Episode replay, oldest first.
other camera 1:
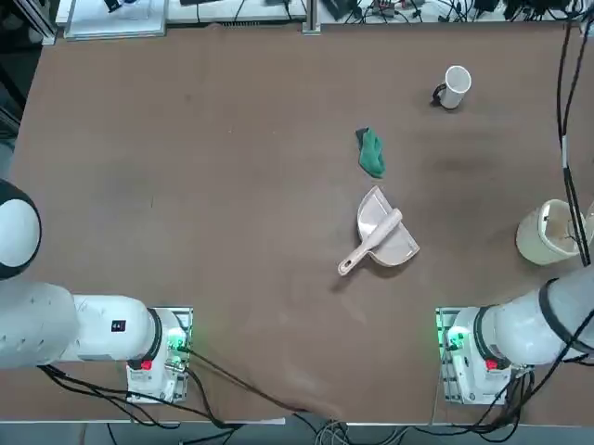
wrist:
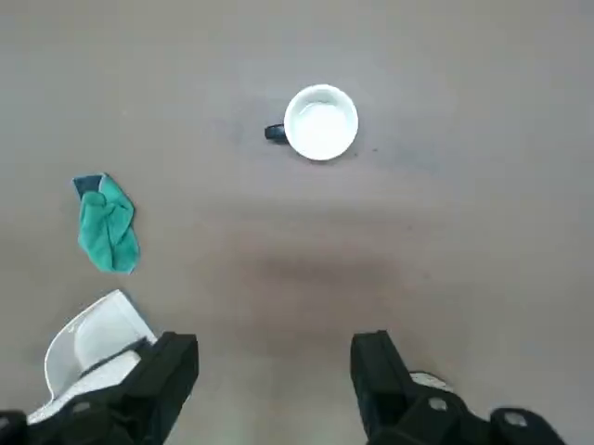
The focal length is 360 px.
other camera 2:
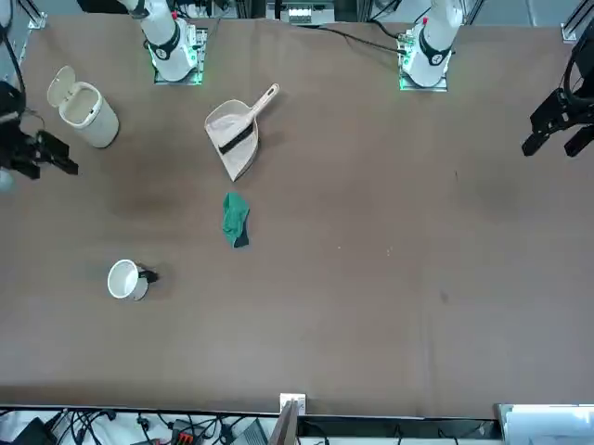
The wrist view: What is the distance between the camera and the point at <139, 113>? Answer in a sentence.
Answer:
The point at <139, 113> sits 0.551 m from the camera.
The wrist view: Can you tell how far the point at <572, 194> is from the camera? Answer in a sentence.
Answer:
The picture puts the point at <572, 194> at a depth of 0.557 m.
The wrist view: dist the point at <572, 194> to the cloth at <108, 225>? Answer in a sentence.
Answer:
A string stretched from the point at <572, 194> to the cloth at <108, 225> would measure 0.731 m.
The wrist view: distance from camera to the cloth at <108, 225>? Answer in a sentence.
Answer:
The scene depth at the cloth at <108, 225> is 0.562 m.
